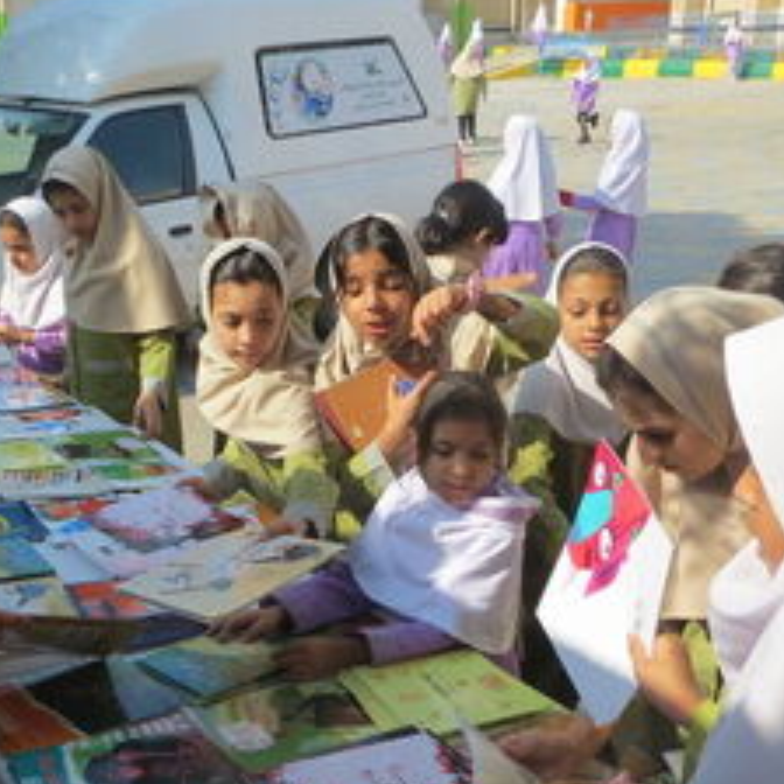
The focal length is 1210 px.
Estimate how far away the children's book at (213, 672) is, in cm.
211.7
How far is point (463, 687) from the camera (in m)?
2.03
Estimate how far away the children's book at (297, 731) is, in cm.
194.3
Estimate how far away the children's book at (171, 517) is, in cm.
284.0
